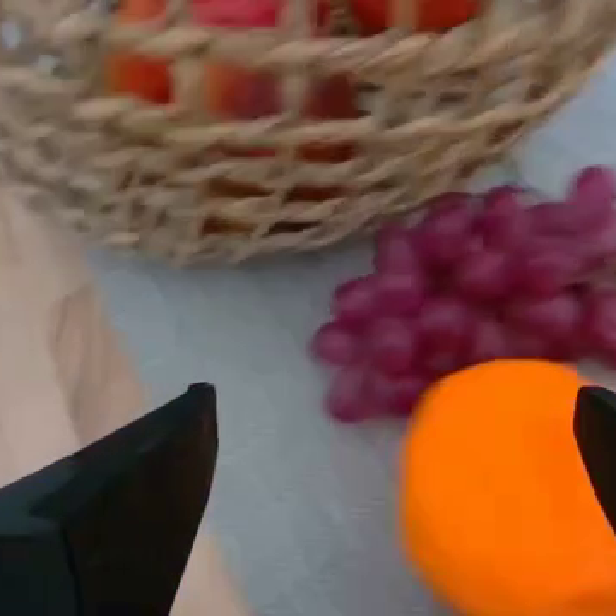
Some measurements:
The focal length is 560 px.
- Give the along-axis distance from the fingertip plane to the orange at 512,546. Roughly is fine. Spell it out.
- eight millimetres
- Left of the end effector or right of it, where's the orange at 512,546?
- right
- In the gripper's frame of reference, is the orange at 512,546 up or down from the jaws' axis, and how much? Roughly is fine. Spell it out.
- down: forty-three millimetres
